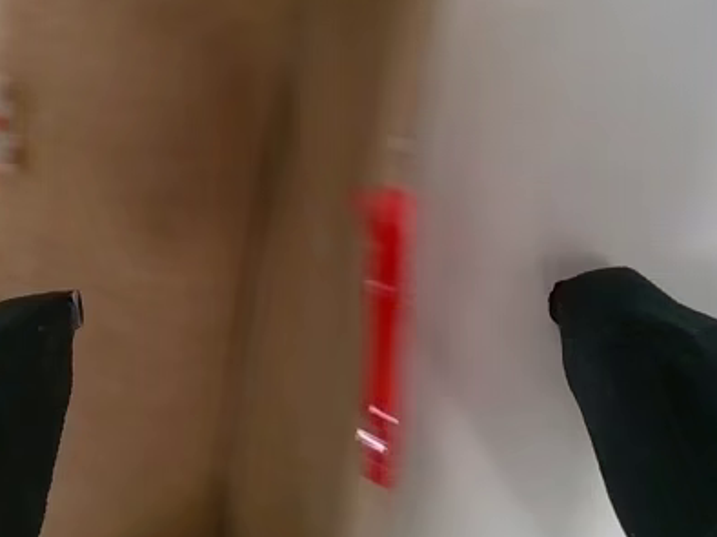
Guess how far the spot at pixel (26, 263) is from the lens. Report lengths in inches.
4.3 inches
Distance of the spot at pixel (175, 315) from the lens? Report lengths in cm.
14.1 centimetres
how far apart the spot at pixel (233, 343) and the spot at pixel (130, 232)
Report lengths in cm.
4.0 centimetres
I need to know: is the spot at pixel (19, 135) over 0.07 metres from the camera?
yes
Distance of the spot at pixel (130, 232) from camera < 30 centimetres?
yes
